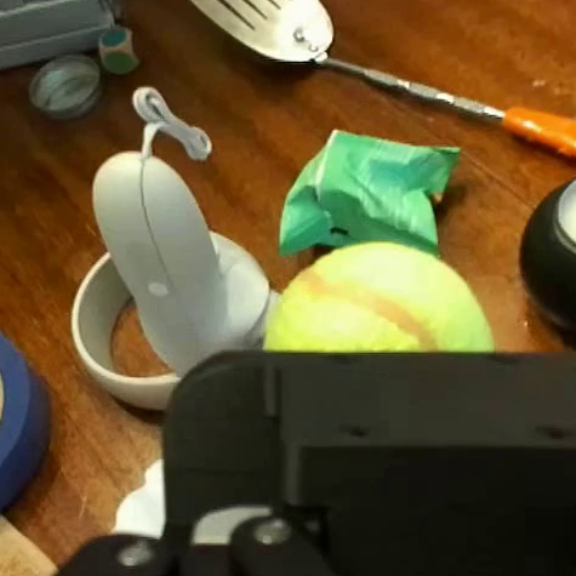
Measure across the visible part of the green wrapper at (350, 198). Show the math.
Real span ≈ 6.6 cm
Opposite edges: (290, 189), (435, 212)
Apparent span = √((435 − 290)² + (212 − 189)²) = 147 px
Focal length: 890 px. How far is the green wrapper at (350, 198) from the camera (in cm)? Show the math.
Distance = focal length × real span / apparent span = 890 × 6.6 / 147 = 40.0 cm
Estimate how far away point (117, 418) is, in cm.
41.7
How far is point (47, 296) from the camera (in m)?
0.46
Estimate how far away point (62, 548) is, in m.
0.39
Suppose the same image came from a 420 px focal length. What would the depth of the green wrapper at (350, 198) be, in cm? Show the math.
Distance = focal length × real span / apparent span = 420 × 6.6 / 147 = 18.9 cm
